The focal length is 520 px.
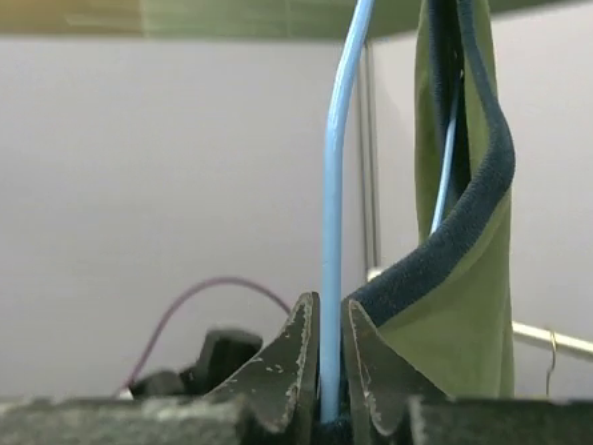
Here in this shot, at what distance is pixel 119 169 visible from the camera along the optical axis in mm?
836

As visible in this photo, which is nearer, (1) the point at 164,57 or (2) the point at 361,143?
(1) the point at 164,57

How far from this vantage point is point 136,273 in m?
0.871

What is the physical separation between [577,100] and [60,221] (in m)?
0.755

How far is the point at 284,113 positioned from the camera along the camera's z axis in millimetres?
968

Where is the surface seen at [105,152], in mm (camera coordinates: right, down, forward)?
(-289, -106, 823)

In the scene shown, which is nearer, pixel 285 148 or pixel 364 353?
pixel 364 353

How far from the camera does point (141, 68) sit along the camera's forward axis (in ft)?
2.731

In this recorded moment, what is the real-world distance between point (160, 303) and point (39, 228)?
0.726 feet

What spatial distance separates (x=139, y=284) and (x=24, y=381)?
0.706 feet

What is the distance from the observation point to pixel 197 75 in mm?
877

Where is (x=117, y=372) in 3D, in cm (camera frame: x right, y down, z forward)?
(-29.2, 24.7, 87.1)

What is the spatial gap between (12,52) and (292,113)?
1.460 feet

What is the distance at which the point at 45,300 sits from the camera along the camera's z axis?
0.804 meters

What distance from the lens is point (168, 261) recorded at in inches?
35.22

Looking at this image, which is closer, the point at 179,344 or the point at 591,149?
the point at 591,149

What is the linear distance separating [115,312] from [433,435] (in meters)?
0.891

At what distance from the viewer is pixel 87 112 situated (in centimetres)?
80.2

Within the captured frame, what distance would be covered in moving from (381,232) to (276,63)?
1.306 ft

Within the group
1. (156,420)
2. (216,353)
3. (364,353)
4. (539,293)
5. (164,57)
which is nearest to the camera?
(156,420)

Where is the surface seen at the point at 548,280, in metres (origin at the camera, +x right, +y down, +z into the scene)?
(0.374, 0.086, 0.744)

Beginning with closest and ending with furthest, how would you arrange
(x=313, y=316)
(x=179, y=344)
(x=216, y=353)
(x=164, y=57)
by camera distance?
1. (x=313, y=316)
2. (x=216, y=353)
3. (x=164, y=57)
4. (x=179, y=344)

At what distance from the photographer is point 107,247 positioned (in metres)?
0.842
